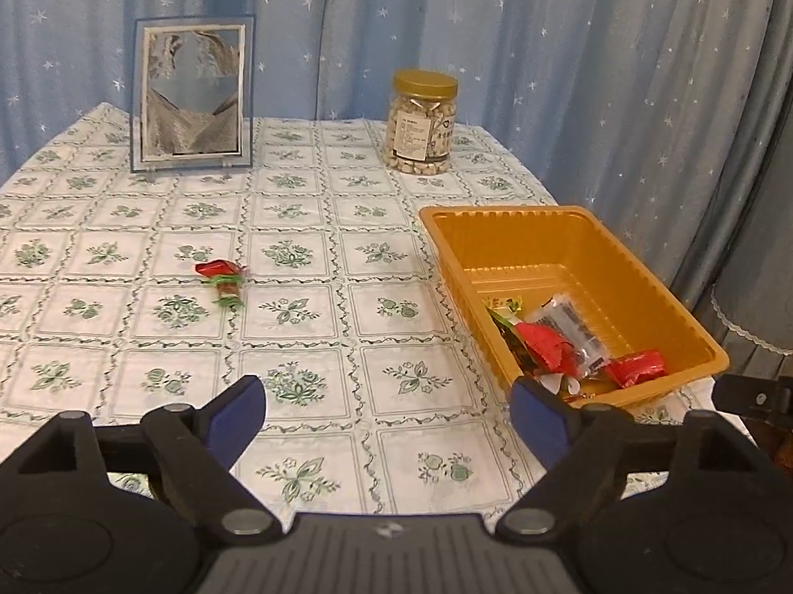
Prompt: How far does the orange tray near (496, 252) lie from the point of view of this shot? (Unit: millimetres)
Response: Roughly 518 millimetres.

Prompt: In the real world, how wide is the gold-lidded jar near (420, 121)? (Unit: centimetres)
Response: Roughly 9.4 centimetres.

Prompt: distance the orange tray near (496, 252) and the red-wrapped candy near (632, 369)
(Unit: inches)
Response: Roughly 8.0 inches.

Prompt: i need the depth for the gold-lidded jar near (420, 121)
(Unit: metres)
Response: Roughly 0.657 metres.

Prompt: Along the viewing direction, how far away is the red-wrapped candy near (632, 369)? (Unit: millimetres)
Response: Roughly 372 millimetres.

